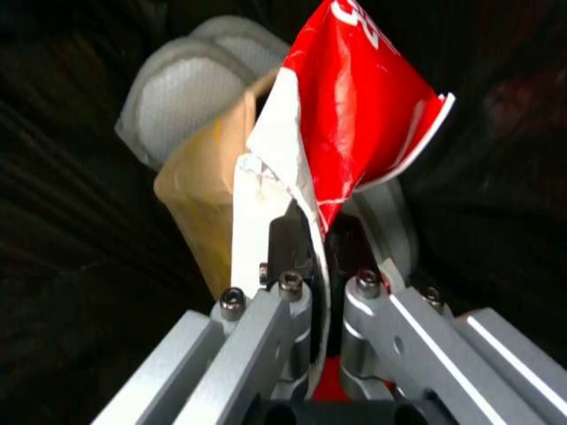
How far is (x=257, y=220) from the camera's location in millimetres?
129

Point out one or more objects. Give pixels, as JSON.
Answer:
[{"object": "red-and-white crumpled packet", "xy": [354, 112]}]
